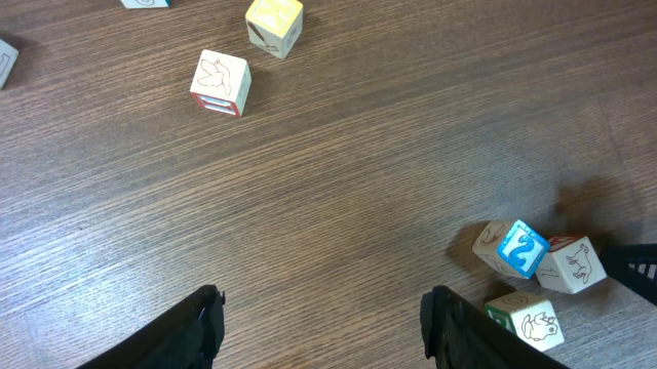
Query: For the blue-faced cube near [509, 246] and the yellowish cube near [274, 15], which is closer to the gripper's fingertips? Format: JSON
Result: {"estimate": "blue-faced cube"}
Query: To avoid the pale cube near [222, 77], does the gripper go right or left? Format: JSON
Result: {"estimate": "right"}
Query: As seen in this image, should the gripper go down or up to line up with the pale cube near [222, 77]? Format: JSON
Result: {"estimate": "up"}
